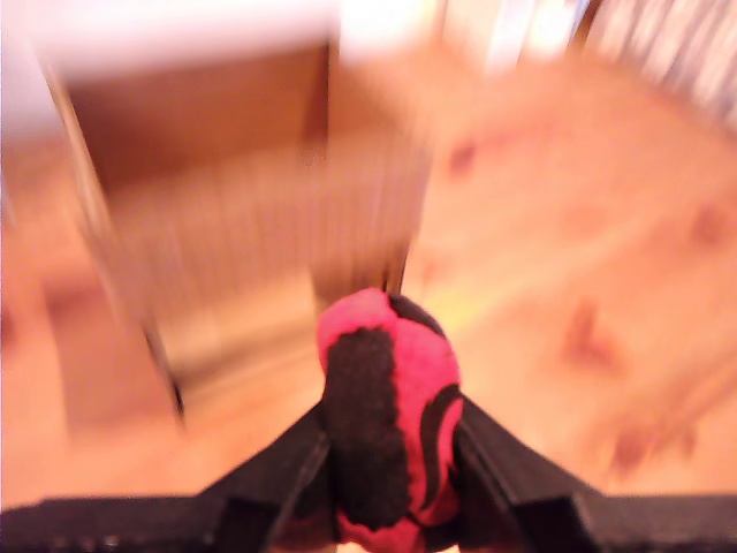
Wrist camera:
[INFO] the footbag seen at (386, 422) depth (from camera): 8.9 centimetres.
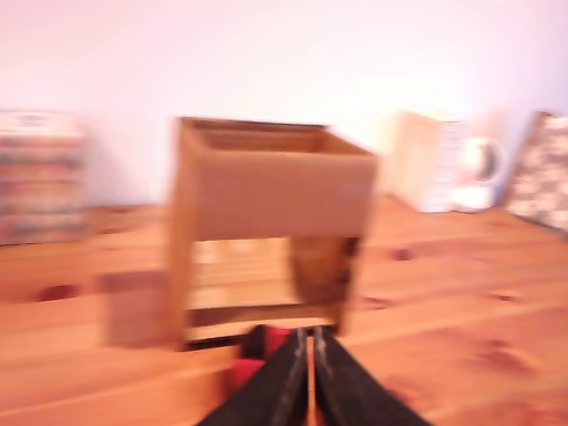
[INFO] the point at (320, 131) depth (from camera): 53.0 centimetres.
